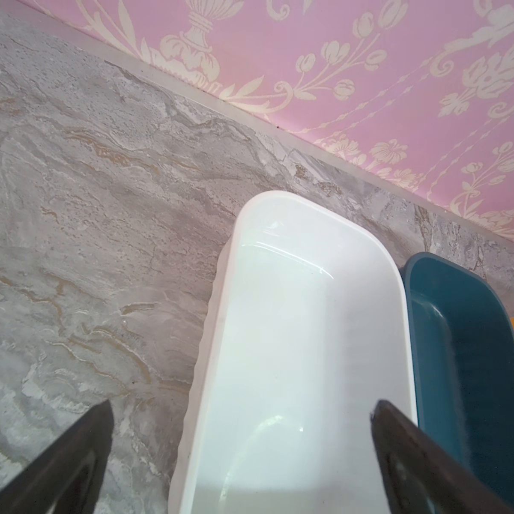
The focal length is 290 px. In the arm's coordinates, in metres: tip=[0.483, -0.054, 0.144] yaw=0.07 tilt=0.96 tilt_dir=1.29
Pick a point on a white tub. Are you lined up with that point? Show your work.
White tub: pixel (304, 354)
Going straight down, the gripper lands at: (158, 402)
Offset right in the image ≈ 0.124 m
Offset up in the image ≈ 0.033 m
Image right, in the arm's axes = (cos(yaw), sin(yaw)) = (cos(0.07), sin(0.07)) = (0.998, 0.070)
Image up, in the arm's axes = (-sin(yaw), cos(yaw)) = (-0.070, 0.998)
Move = offset right · image right + offset up · image up = 0.124 · (0.998, 0.070) + 0.033 · (-0.070, 0.998) = (0.121, 0.042) m
Goal = tip + move = (0.483, -0.054) + (0.121, 0.042) = (0.604, -0.012) m
Length of the move = √(0.121² + 0.042²) = 0.128 m
Lined up (within 0.02 m)? 0.128 ≥ 0.02, so no
